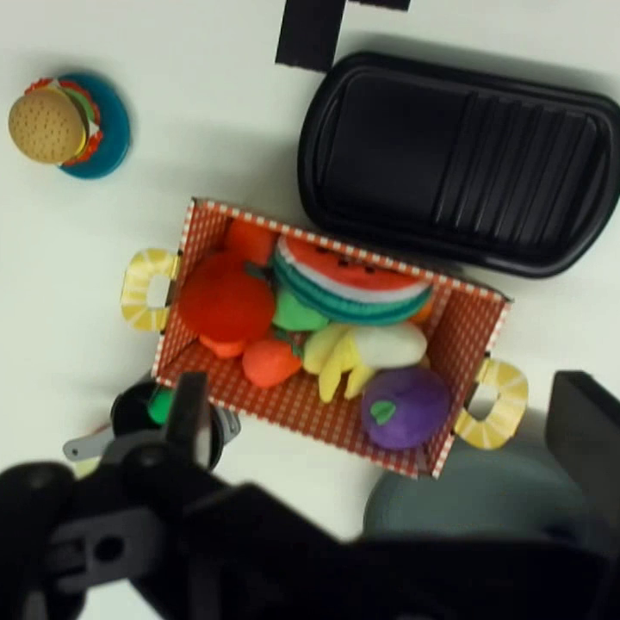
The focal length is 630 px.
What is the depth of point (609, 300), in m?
0.562
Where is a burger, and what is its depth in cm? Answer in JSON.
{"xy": [49, 126], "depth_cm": 55.2}
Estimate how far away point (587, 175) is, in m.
0.516
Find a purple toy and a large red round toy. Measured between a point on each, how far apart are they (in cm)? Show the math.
Purple toy: pixel (407, 408), depth: about 51.8 cm
Large red round toy: pixel (228, 296), depth: about 51.7 cm
Gap in the image plane: about 17.3 cm
Depth gap = 51.8 - 51.7 = 0.1 cm
Distance = sqrt(gap in the image plane^2 + depth gap^2) = sqrt(17.3^2 + 0.1^2) = 17.3 cm
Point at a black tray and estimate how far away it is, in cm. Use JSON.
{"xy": [388, 138], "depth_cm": 55.2}
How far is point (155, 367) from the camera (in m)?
0.577
